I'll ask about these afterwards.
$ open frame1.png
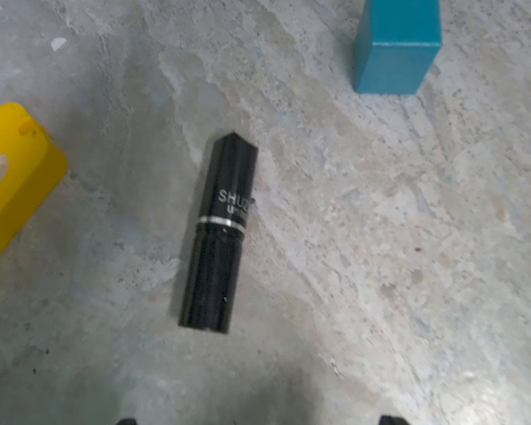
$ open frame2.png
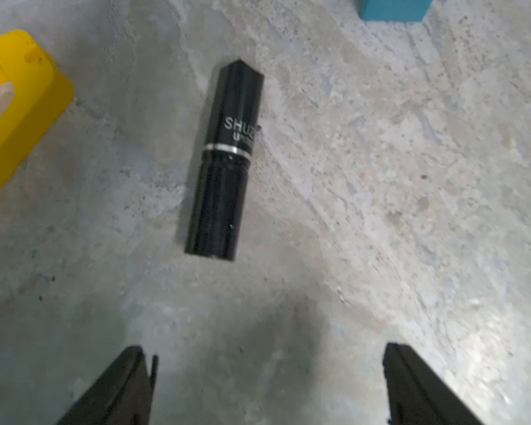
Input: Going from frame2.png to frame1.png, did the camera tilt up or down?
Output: up
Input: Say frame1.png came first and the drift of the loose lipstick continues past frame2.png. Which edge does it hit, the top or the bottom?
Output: the top
